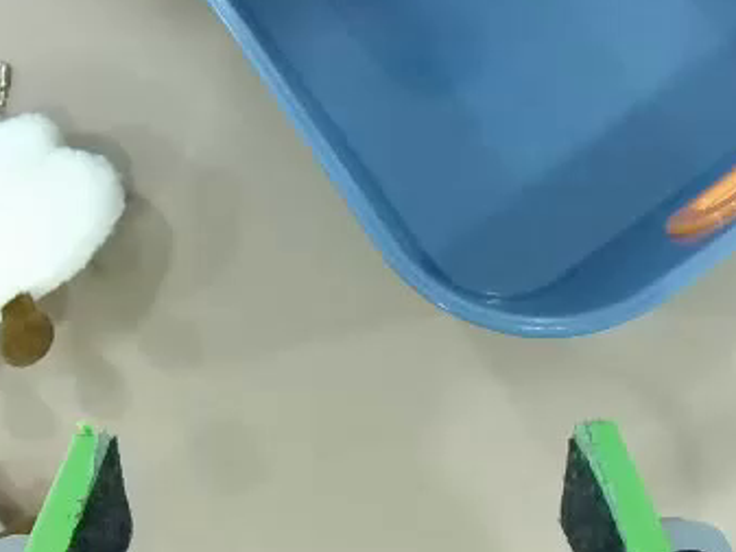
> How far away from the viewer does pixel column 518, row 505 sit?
Pixel column 518, row 505 lies at roughly 24.1 cm from the camera.
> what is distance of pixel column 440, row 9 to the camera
Seen from the camera, pixel column 440, row 9 lies at a depth of 24.6 cm.
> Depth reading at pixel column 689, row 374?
The scene depth at pixel column 689, row 374 is 23.9 cm.
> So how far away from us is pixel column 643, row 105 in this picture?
As far as I can tell, pixel column 643, row 105 is 23.8 cm from the camera.
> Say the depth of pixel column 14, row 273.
The scene depth at pixel column 14, row 273 is 22.3 cm.
